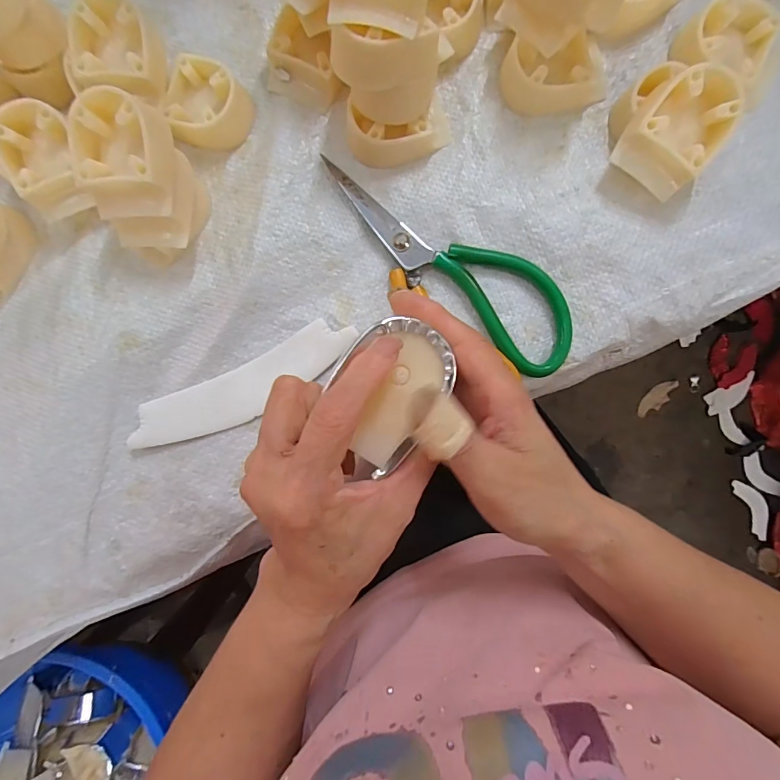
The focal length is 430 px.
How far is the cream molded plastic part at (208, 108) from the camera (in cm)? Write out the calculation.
Opposite edges: (208, 58), (208, 149)
Physical size ≈ 5.9 cm
Size in the image = 149 − 58 = 91 px
Distance from the camera = focal length × physical size / size in the image = 430 × 5.9 / 91 = 27.9 cm
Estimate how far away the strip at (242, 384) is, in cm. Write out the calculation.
Opposite edges: (128, 446), (358, 333)
Physical size ≈ 16.4 cm
Size in the image = √((358 − 128)² + (446 − 333)²) = 256 px
Distance from the camera = focal length × physical size / size in the image = 430 × 16.4 / 256 = 27.5 cm
